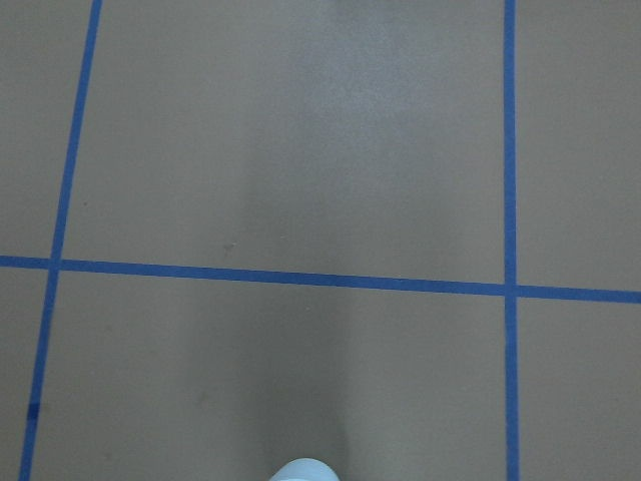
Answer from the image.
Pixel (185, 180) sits 423 millimetres from the camera.
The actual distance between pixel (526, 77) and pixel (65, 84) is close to 435 millimetres.
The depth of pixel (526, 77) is 422 millimetres.
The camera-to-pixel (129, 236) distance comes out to 417 millimetres.
